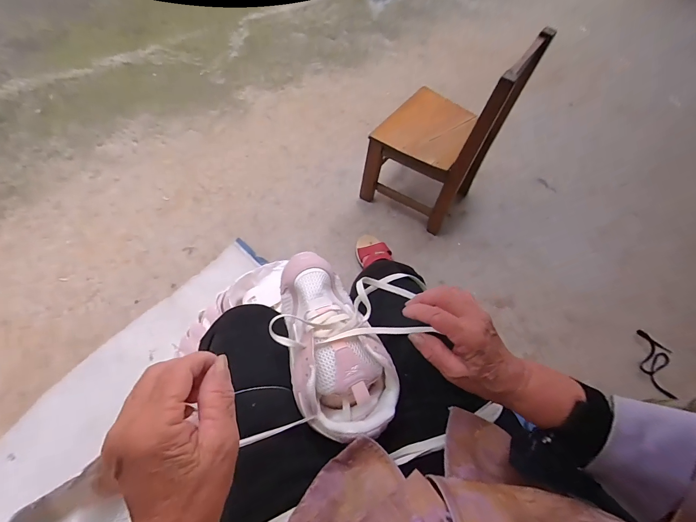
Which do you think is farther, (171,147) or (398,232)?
(171,147)

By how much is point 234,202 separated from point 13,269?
1.991 ft

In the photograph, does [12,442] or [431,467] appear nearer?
[431,467]

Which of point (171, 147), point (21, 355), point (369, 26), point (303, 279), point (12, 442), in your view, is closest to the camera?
point (303, 279)

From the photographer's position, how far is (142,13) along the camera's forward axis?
1.653 m

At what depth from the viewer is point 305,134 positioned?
1200mm

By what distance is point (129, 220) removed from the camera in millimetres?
968

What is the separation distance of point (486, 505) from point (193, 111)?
1.425m

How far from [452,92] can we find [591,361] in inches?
41.56

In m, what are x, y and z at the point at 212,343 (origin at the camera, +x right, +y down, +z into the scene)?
(-0.163, 0.099, 0.388)

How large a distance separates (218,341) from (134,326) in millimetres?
555

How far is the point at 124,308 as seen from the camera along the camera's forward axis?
836 mm

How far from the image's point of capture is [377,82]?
1.378m

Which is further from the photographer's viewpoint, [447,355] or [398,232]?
[398,232]

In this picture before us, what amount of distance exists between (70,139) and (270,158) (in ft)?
2.329

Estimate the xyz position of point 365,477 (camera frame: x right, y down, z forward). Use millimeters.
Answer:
(18, 218, 324)

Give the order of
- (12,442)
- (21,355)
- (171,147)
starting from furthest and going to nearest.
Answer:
(171,147), (21,355), (12,442)

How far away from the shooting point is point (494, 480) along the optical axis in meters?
0.316

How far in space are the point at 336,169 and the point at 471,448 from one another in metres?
0.907

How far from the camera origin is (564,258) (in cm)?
101.9

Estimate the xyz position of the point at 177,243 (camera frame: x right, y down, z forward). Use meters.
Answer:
(-0.494, -0.051, 0.933)

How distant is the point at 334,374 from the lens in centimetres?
35.0

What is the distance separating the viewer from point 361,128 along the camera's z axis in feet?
3.931
